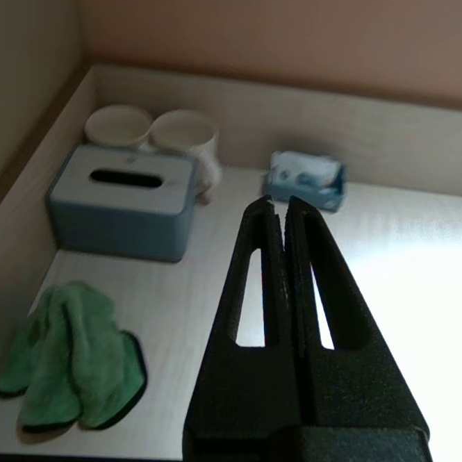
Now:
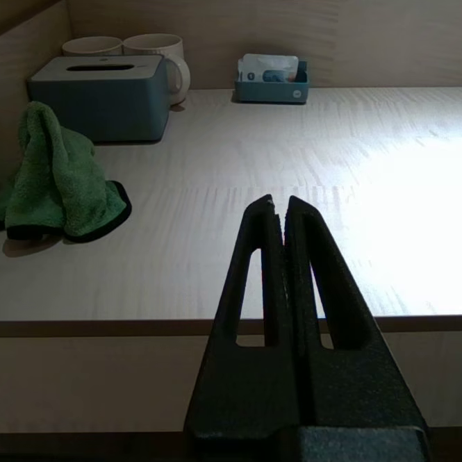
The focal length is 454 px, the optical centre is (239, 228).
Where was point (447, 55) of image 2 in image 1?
out of view
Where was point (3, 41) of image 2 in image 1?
[24, 174]
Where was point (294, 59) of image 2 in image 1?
[332, 166]
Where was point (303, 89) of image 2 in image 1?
[337, 199]
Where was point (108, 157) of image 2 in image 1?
[124, 280]
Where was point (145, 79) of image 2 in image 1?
[174, 215]
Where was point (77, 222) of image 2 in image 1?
[94, 417]
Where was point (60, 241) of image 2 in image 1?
[74, 422]
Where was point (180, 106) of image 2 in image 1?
[206, 197]
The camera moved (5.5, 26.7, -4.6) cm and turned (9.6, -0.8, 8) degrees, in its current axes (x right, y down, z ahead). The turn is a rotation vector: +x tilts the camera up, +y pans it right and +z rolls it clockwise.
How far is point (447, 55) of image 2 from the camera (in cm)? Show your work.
Same point in image 1: out of view, so can't triangulate
Depth ~ 75.4 cm
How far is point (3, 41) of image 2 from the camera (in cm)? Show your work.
Same point in image 1: (24, 174)
Lens distortion: small
Corrected for the turn = (24, 174) rotated by (-9.6, 0.8, -8) degrees = (32, 280)
Parallax in y = 280 - 41 = 239 px
Pixels from centre = 280 - 228 = 52 px
Depth = (focal length * move down - pixels from centre * move ahead) / parallax = (454 * 26.7 - 52 * (-4.6)) / 239 = (12121.8 - (-239.2)) / 239 = 12361 / 239 = 51.7 cm
